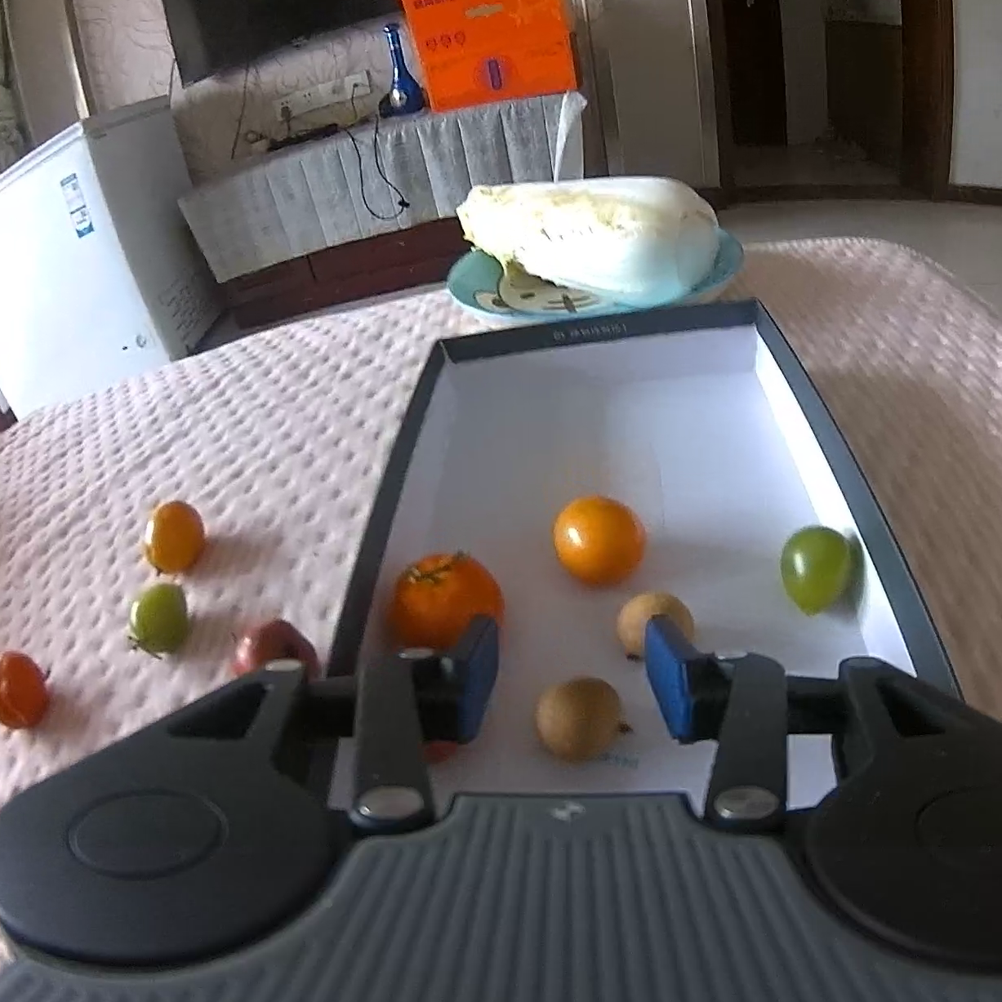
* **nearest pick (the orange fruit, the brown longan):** the brown longan
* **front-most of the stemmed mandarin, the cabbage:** the stemmed mandarin
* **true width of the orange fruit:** 3.3 cm
